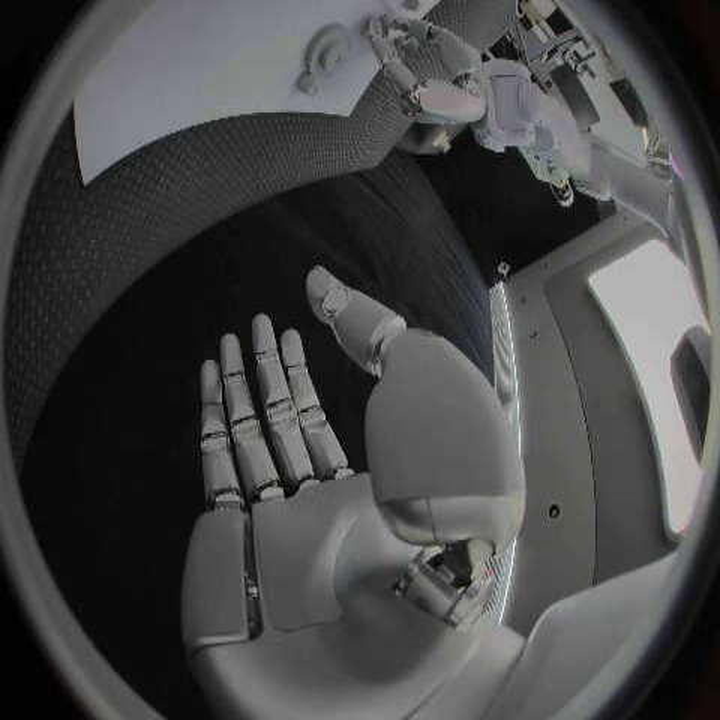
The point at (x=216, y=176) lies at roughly 16.6 cm from the camera.
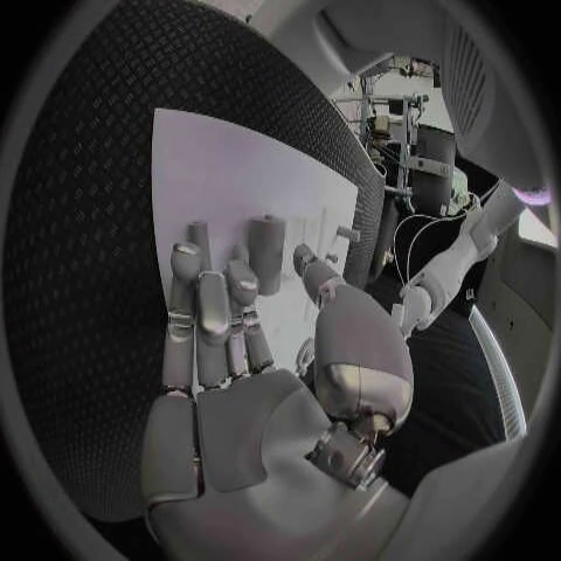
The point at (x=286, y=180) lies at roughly 16.6 cm from the camera.
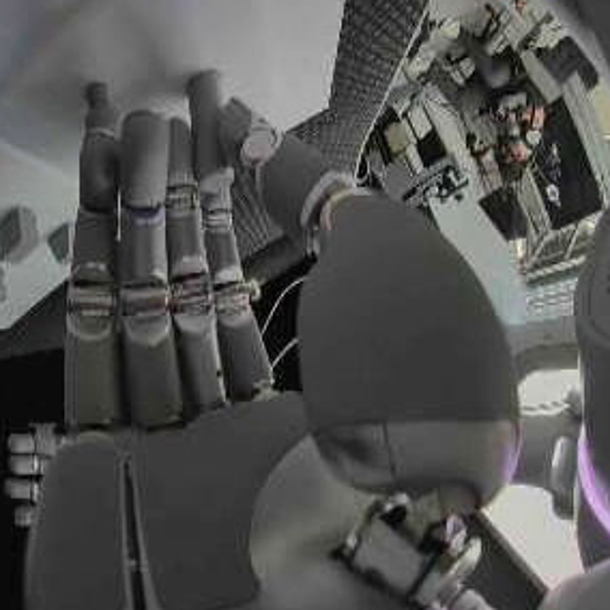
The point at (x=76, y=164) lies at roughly 10.9 cm from the camera.
